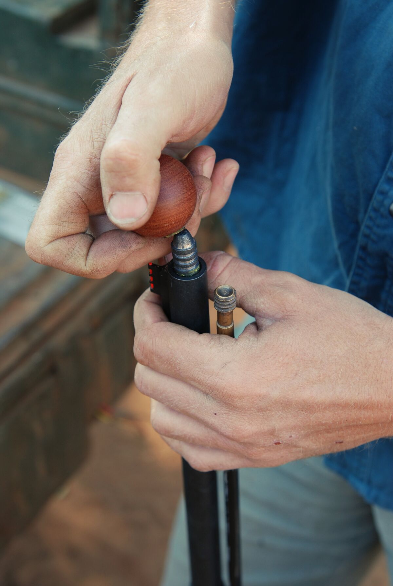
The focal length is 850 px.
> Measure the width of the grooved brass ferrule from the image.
Around 10 mm.
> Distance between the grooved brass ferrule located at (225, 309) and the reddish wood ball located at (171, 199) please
Around 64 mm.
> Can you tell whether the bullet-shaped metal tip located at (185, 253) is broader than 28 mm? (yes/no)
No.
